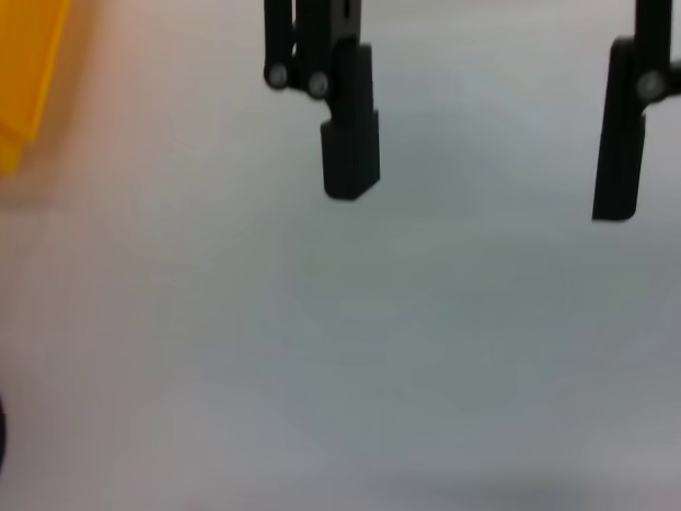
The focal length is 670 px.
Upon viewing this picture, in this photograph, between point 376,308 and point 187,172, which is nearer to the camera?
point 376,308

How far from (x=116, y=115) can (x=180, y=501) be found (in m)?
0.159

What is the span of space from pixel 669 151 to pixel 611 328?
70 millimetres

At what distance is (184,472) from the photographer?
0.222 metres

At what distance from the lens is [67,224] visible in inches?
10.44

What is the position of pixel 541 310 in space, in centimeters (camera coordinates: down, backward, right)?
(1.8, -22.4, 6.7)

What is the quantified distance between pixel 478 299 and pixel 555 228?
3.7 cm

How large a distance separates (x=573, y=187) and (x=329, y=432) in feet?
0.397

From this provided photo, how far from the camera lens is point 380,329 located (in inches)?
9.06

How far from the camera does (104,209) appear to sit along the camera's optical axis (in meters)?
0.266

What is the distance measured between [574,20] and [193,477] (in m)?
0.222

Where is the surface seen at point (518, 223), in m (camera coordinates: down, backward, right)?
(-0.011, -0.237, 0.063)

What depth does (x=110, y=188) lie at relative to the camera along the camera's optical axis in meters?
0.269

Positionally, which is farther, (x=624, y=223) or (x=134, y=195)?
(x=134, y=195)

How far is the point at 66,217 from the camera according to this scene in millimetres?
267

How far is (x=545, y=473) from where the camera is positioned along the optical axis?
0.205 m

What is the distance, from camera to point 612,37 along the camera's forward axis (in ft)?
0.854

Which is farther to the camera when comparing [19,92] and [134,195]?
[134,195]

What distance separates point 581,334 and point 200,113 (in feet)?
0.558

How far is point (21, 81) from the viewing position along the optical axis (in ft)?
0.769

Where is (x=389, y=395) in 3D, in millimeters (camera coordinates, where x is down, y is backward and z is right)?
(47, -221, 16)
